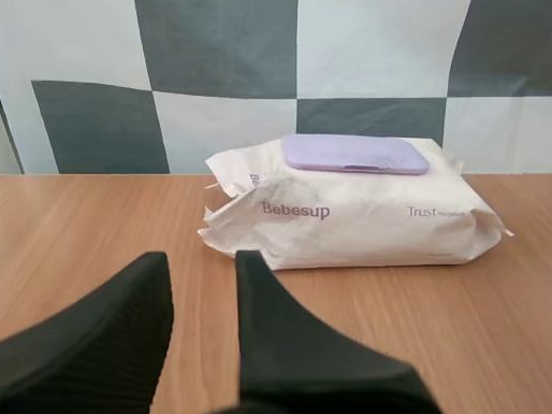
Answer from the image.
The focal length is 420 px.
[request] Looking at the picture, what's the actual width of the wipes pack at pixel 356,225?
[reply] 0.106 meters
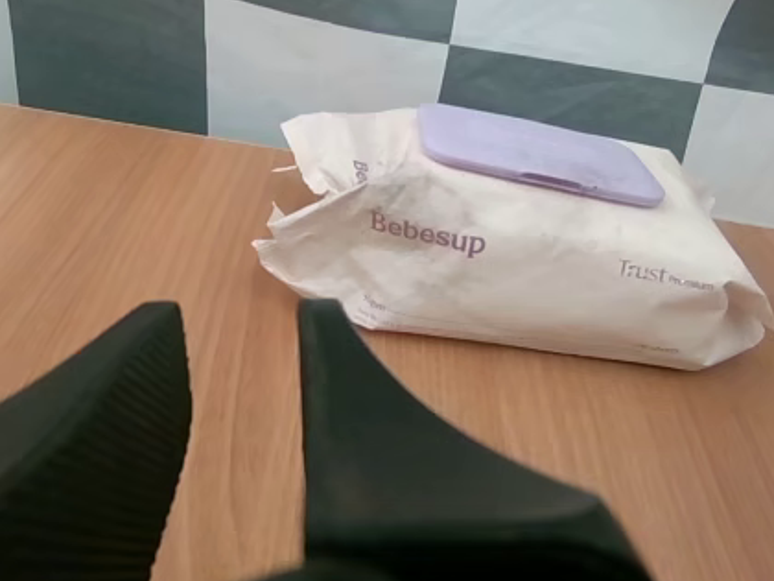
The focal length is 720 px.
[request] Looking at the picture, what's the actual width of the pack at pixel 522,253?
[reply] 0.105 meters
